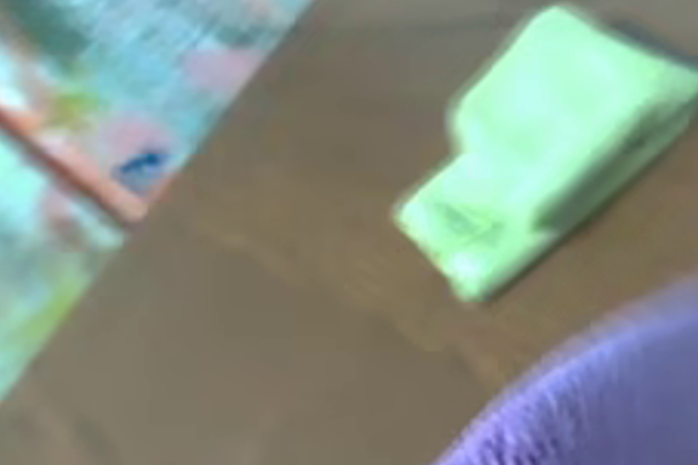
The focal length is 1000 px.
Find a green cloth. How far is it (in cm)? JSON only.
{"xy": [579, 103], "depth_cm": 55.8}
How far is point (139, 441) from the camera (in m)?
0.746
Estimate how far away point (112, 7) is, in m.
1.145
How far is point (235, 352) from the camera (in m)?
0.727
